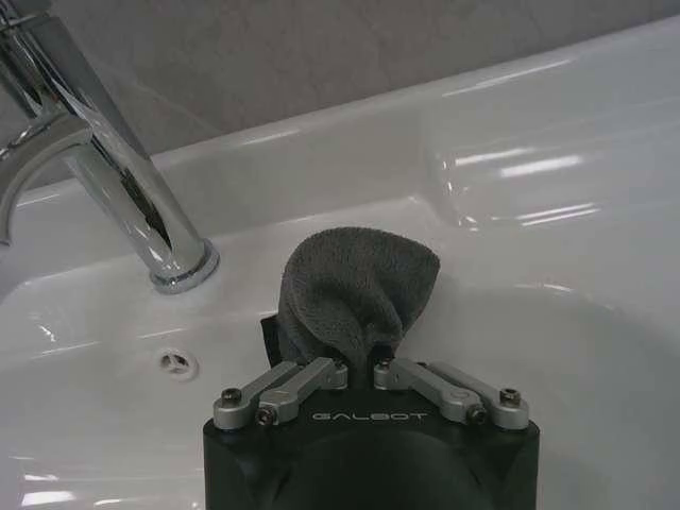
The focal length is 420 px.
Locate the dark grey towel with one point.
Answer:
(357, 287)

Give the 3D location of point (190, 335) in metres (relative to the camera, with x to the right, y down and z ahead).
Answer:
(-0.090, 0.049, 0.263)

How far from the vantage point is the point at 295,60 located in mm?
269

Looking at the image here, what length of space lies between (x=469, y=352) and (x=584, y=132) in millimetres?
161

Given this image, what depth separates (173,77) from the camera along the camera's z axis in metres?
0.28

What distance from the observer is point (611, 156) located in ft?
0.82

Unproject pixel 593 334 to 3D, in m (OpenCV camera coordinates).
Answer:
(0.120, 0.035, 0.190)

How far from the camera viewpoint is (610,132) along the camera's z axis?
0.25m

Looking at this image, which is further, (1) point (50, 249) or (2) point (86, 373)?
(1) point (50, 249)

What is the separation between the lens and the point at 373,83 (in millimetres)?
277

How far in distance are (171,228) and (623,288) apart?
0.26 metres

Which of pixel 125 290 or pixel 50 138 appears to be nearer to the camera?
pixel 50 138

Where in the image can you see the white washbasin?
[554,138]

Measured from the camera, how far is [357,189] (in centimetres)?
30.1

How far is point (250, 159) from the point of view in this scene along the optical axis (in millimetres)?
300

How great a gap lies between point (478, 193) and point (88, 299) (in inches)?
11.83

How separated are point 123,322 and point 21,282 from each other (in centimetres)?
14.9

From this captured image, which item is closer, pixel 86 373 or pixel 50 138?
pixel 50 138

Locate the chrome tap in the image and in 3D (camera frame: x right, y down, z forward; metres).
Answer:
(102, 170), at (-0.130, -0.049, 0.232)

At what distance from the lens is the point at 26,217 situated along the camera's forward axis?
1.072 feet
